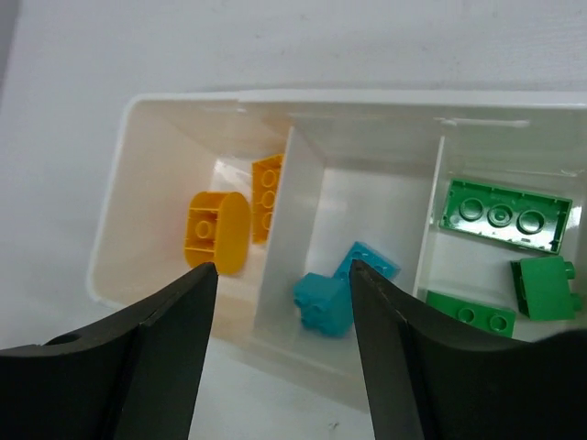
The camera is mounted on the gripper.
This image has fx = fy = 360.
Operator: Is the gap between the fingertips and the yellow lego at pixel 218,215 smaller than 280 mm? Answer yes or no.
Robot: Yes.
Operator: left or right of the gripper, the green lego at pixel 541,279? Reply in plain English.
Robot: To center on the green lego at pixel 541,279, the arm must translate right.
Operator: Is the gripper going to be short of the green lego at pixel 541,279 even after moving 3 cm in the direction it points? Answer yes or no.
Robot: No.
